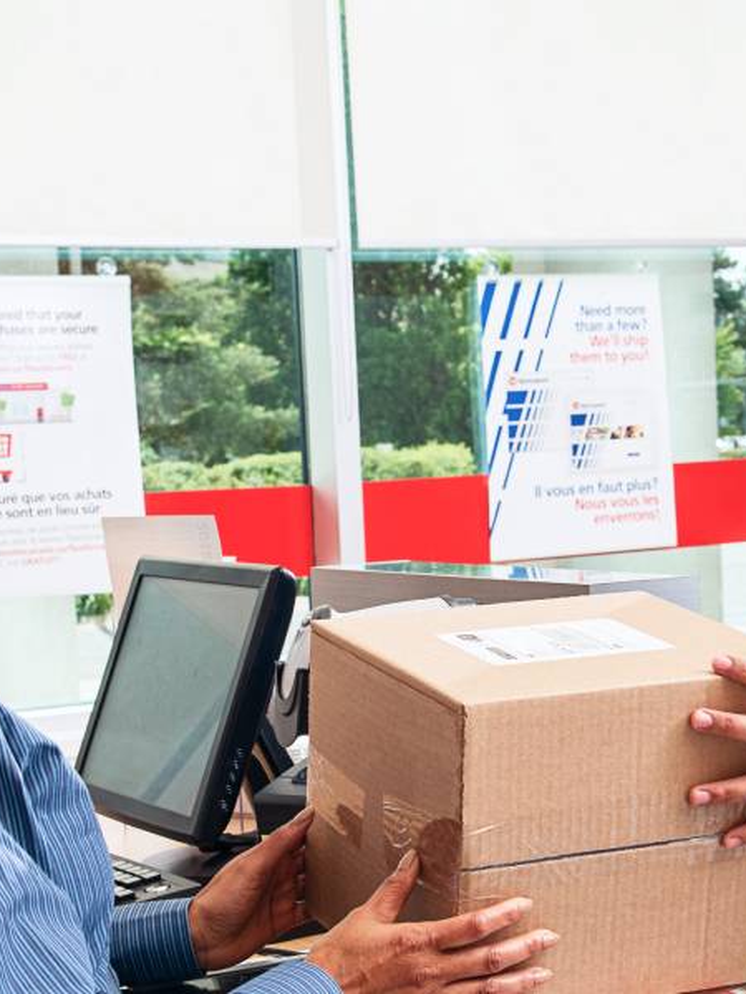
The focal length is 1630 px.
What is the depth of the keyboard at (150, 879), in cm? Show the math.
Edge pixels: (110, 860), (200, 887)
True span ≈ 11.5 cm
Span in the image = √((200 - 110)² + (887 - 860)²) = 94 px
Depth = focal length × true span / span in the image = 1630 × 11.5 / 94 = 199.4 cm
